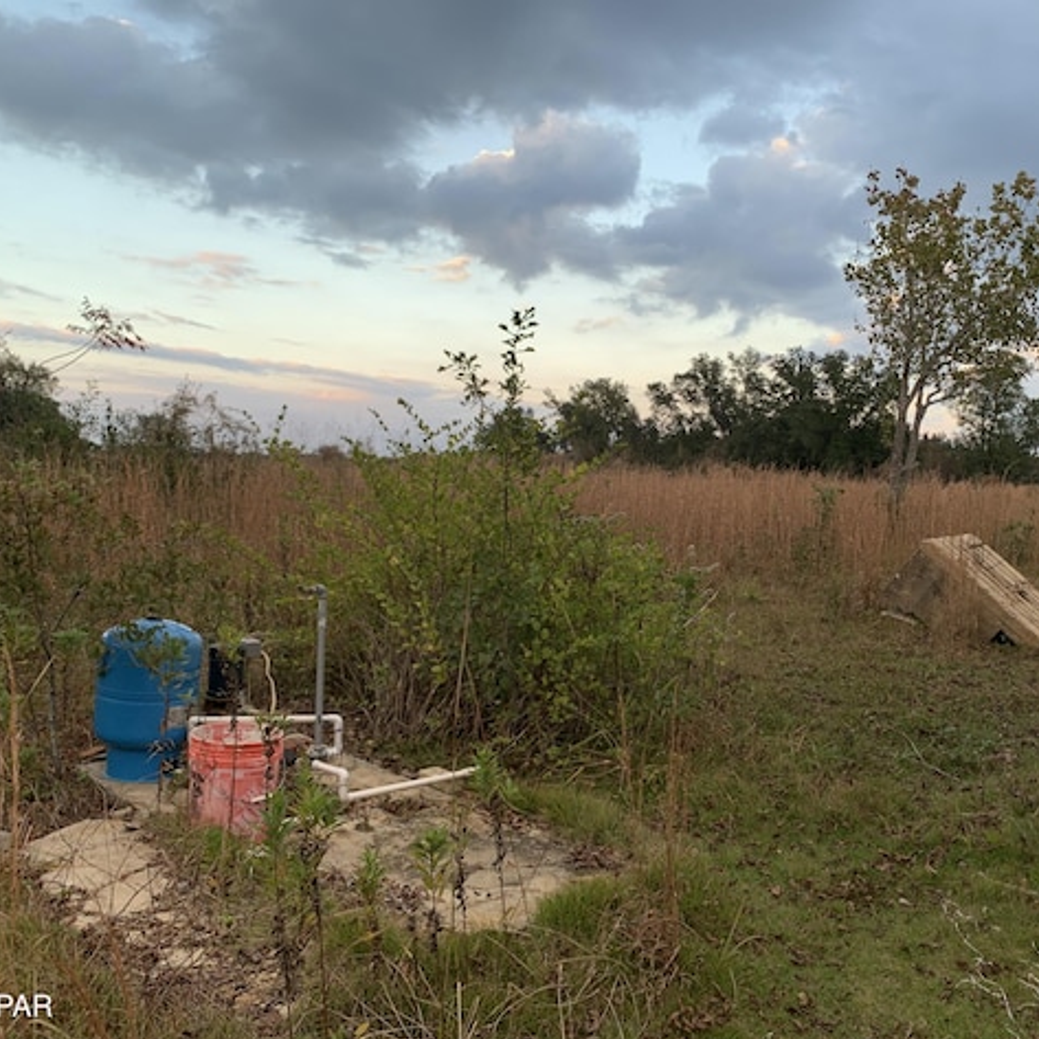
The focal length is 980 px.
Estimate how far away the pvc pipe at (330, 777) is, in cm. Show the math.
Endpoints: (311, 757), (351, 802)
Physical size: about 20.9 cm
Size in pixels = sqrt((351 - 311)^2 + (802 - 757)^2) = 60 px
Depth = focal length * physical size / size in pixels = 980 * 20.9 / 60 = 341.4 cm
